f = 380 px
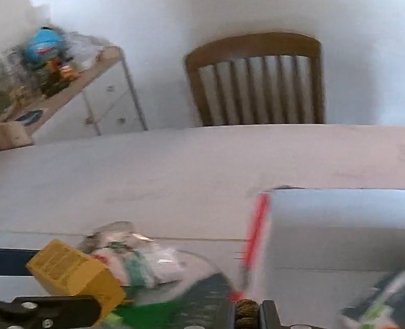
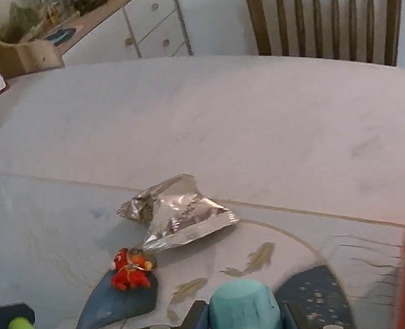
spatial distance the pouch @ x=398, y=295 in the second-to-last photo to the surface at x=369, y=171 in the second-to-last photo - 272 mm.
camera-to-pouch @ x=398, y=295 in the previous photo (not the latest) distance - 276 mm.
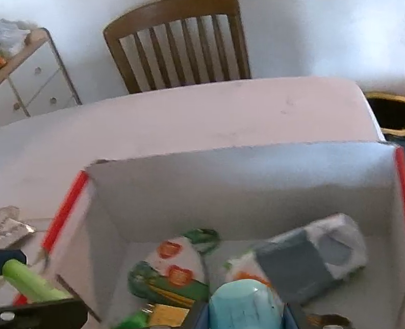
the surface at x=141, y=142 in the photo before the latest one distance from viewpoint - 497 mm.
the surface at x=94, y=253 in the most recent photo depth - 344 mm.
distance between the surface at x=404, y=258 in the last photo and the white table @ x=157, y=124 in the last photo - 434 mm.
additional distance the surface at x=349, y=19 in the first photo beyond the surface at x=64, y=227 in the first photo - 543 mm.
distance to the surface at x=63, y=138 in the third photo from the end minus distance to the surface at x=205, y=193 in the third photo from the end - 536 mm.
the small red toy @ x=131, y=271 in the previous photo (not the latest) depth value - 329 mm.
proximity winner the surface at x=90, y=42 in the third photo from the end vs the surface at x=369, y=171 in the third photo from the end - The surface at x=369, y=171 in the third photo from the end.
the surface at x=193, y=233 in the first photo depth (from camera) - 496 mm.
